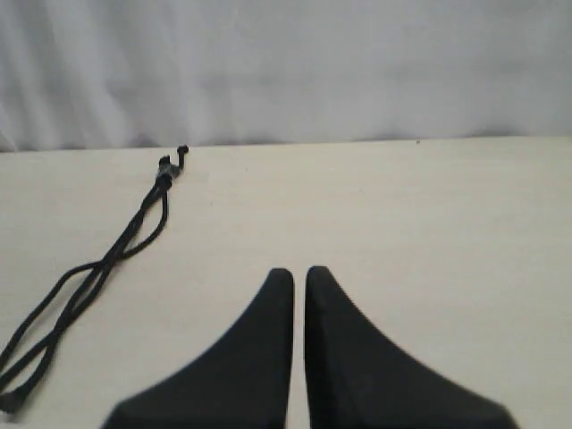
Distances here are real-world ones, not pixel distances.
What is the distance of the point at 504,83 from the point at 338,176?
0.968ft

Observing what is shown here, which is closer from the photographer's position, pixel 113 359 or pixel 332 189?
pixel 113 359

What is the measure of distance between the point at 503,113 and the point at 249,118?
1.320 feet

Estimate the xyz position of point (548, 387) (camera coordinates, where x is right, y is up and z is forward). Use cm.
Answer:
(19.1, -13.8, 32.2)

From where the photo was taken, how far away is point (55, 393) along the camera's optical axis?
345mm

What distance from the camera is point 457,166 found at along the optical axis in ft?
2.067

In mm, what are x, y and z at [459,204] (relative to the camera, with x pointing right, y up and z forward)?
(214, -9, 543)

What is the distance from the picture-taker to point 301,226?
0.523m

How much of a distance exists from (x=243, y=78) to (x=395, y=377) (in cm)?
67.3

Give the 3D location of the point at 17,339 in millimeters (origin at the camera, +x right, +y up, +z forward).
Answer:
(-238, -126, 395)

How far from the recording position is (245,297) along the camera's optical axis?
0.425 meters

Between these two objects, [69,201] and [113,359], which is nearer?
[113,359]

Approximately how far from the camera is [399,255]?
18.28 inches

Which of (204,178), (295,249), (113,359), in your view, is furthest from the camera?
(204,178)

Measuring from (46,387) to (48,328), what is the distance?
2.73 inches

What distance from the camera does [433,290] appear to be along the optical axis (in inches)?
16.39

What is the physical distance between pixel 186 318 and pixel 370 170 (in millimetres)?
351

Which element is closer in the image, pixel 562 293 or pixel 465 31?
pixel 562 293

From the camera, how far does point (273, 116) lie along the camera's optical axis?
0.728 meters

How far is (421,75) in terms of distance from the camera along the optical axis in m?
0.674

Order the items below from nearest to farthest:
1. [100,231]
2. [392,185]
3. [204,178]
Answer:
1. [100,231]
2. [392,185]
3. [204,178]

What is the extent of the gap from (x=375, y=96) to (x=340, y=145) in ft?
0.309

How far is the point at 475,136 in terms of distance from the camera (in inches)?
28.30
